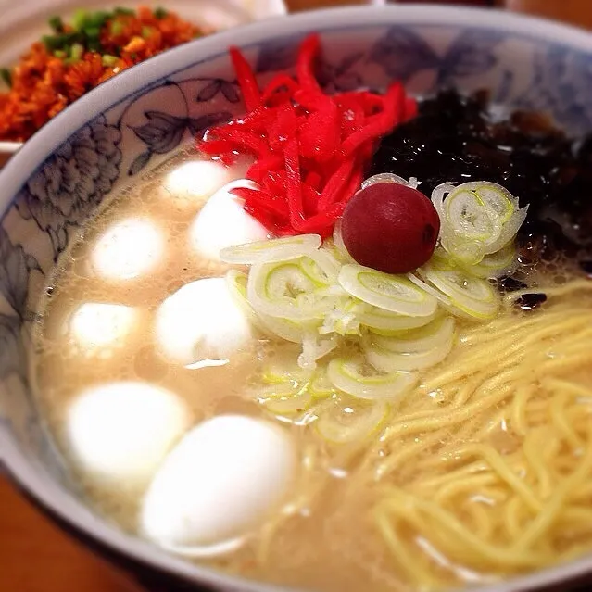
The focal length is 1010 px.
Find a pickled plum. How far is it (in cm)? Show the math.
Location: (390, 228)
Opposite edges: (342, 219), (437, 236)
Size in pixels = sqrt((437 - 342)^2 + (236 - 219)^2) = 97 px
True size: about 2.2 cm
Depth = focal length * true size / size in pixels = 1010 * 2.2 / 97 = 22.9 cm
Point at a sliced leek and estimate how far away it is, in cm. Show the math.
Location: (386, 291)
Opposite edges: (339, 273), (435, 308)
Size in pixels = sqrt((435 - 339)^2 + (308 - 273)^2) = 102 px
True size: about 2.3 cm
Depth = focal length * true size / size in pixels = 1010 * 2.3 / 102 = 22.8 cm
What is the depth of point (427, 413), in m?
0.223
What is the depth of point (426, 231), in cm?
22.8
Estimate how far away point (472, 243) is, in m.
0.239
